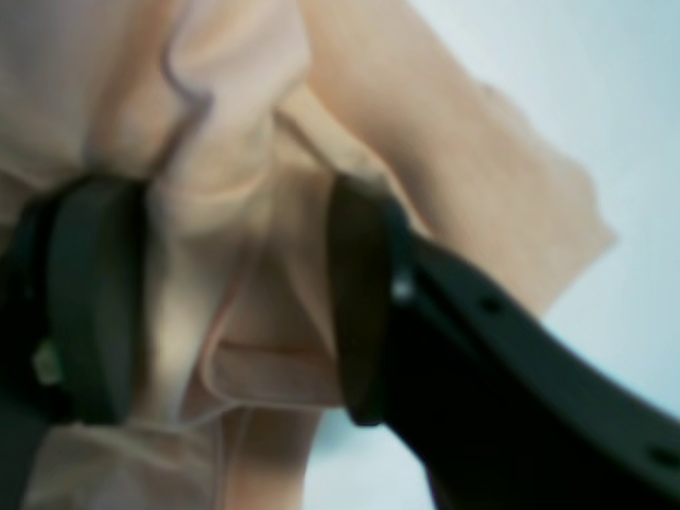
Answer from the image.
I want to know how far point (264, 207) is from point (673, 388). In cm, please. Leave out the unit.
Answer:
14.9
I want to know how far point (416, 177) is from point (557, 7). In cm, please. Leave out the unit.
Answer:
4.2
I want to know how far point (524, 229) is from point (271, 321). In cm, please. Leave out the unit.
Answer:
6.6
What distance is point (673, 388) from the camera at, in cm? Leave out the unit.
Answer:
19.4
